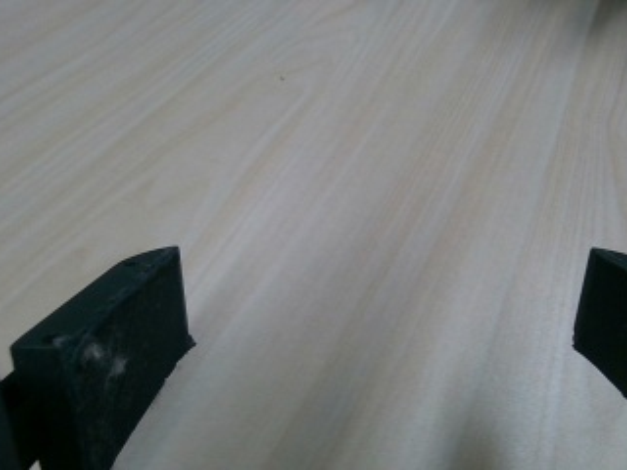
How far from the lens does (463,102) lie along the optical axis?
0.689ft

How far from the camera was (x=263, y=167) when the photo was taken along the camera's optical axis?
0.19 meters

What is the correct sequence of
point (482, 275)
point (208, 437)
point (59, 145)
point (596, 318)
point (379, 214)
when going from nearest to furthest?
1. point (596, 318)
2. point (208, 437)
3. point (482, 275)
4. point (379, 214)
5. point (59, 145)

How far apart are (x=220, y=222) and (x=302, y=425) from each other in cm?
8.6

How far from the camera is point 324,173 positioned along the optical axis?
18.9cm

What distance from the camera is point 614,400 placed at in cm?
12.4

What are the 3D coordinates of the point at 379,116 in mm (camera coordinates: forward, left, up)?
(208, -33, 59)

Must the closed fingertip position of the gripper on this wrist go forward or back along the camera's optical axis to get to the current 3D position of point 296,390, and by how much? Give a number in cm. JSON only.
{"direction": "forward", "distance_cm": 2.3}

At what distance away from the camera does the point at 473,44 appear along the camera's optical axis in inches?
9.44

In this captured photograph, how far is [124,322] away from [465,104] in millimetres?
191

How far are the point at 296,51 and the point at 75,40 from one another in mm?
137

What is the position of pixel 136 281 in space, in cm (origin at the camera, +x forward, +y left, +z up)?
(7.7, 3.1, -0.8)

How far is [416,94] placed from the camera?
0.22 meters

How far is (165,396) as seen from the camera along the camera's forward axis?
5.42 inches

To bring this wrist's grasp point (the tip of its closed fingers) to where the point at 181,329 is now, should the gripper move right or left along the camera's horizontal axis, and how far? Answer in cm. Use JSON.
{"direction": "left", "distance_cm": 4.5}

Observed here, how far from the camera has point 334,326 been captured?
5.79 inches

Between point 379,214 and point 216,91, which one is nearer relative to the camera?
point 379,214

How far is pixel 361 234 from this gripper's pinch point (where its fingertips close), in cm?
5.6

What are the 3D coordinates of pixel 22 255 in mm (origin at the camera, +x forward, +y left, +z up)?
(175, 114, -8)

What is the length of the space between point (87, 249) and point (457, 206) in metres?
0.15

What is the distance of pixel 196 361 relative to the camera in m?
0.14

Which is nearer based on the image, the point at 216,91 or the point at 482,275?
the point at 482,275

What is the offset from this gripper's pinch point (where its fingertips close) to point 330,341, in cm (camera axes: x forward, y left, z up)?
(3.1, 1.2, -2.9)

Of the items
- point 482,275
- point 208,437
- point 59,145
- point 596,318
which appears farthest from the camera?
point 59,145

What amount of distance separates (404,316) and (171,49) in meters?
0.21

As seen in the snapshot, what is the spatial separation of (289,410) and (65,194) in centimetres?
13.7

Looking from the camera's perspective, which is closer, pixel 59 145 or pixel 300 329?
pixel 300 329
